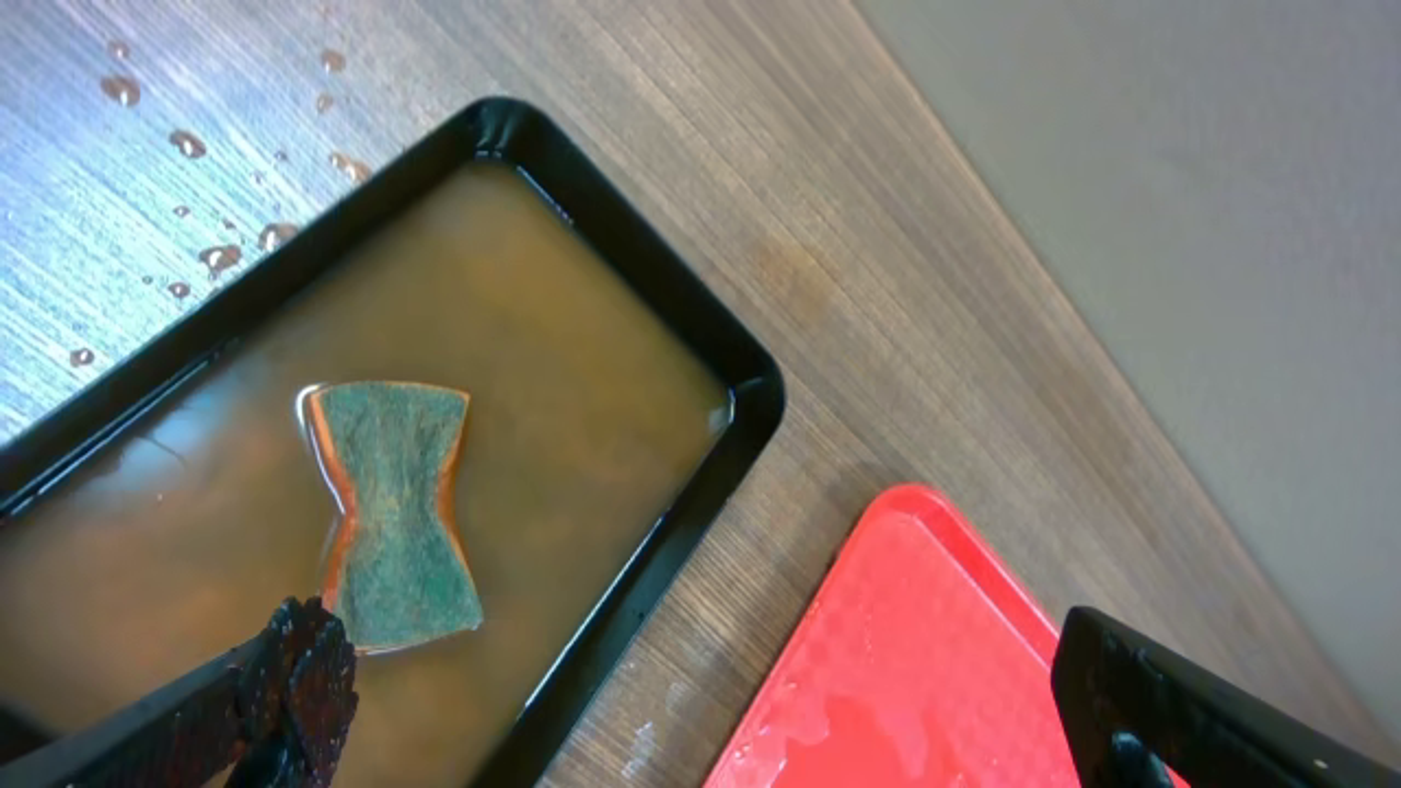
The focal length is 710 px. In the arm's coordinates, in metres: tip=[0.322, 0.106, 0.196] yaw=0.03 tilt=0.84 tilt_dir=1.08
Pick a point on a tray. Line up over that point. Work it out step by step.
Tray: pixel (504, 134)
Spot straight below the gripper: (442, 599)
Gap right in the image ~ 0.007 m
Gap up in the image ~ 0.192 m
Image right, in the arm's axes = (cos(yaw), sin(yaw)) = (cos(0.03), sin(0.03)) = (1.000, 0.030)
Image up, in the arm's axes = (-sin(yaw), cos(yaw)) = (-0.030, 1.000)
Move = gap right * image right + gap up * image up = 0.007 * (1.000, 0.030) + 0.192 * (-0.030, 1.000) = (0.001, 0.192) m
Target = tip + move = (0.322, 0.106) + (0.001, 0.192) = (0.323, 0.298) m
Length of the move = sqrt(0.001**2 + 0.192**2) = 0.192 m
Lined up before moving (within 0.02 m)? 0.192 >= 0.02, so no
